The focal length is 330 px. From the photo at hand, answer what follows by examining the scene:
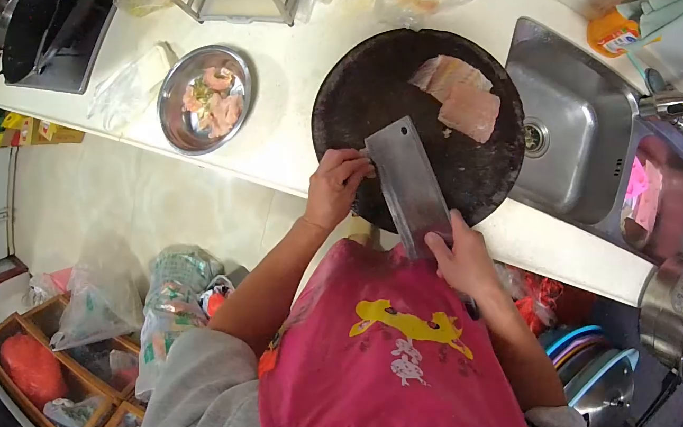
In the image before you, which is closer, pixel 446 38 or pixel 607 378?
pixel 446 38

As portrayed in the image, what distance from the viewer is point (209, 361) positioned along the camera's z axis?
11.93 inches

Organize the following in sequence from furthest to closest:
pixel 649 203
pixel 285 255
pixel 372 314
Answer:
pixel 649 203, pixel 285 255, pixel 372 314

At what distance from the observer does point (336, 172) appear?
477 millimetres

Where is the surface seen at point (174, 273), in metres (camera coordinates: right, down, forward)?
(-0.742, 0.248, 1.278)

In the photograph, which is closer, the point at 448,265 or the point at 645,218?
the point at 448,265

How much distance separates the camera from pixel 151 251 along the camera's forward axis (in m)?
1.52

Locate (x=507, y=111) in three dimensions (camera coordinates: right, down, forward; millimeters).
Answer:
(282, -182, 492)

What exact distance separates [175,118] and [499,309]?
25.91 inches

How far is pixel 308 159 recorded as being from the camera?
0.59 m

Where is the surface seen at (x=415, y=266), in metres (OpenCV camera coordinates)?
(0.144, 0.104, 0.619)

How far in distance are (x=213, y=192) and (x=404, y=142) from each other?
4.285 feet

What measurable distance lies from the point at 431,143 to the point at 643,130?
0.60m

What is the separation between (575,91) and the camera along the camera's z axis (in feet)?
2.29

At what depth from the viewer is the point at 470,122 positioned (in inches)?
19.15

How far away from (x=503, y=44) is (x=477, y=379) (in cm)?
56.3

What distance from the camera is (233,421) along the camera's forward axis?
203 millimetres

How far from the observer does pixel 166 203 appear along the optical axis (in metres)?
1.54

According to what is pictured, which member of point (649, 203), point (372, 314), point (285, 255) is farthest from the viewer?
point (649, 203)

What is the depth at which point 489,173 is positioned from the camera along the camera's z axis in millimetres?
508

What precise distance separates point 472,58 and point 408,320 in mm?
445

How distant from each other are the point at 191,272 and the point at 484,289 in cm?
129.2
